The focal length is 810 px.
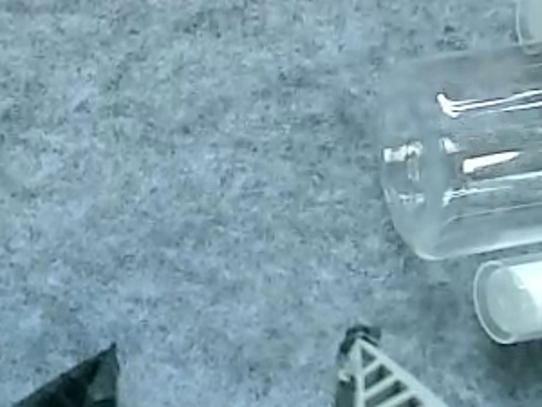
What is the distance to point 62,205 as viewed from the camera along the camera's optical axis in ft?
0.608

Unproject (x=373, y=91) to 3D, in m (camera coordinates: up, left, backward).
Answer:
(0.027, -0.024, -0.204)

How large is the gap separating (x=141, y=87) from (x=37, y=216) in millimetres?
41

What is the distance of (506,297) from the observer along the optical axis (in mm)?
175

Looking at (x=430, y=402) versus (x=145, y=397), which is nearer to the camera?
(x=430, y=402)

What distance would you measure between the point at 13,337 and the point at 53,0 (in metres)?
0.085

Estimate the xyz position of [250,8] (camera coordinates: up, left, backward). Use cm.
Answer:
(4.8, 0.5, -20.8)

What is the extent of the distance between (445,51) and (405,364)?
7.8 cm

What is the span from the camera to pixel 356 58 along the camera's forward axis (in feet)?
0.678

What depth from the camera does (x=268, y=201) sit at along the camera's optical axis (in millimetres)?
192

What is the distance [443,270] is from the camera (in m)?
0.191

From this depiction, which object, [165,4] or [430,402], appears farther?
[165,4]

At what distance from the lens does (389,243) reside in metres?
0.192

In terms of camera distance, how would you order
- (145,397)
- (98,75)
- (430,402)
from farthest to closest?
1. (98,75)
2. (145,397)
3. (430,402)

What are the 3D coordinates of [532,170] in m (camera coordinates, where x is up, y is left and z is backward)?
(0.007, -0.060, -0.201)

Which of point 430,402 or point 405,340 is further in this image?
point 405,340

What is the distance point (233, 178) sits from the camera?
0.632ft

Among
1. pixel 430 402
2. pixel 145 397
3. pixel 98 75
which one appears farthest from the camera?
pixel 98 75

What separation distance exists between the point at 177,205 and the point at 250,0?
5.7cm

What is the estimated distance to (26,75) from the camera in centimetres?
19.5

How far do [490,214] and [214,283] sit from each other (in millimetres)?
66

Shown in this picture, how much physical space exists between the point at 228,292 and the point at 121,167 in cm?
3.9

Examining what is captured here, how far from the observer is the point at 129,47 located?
0.201m
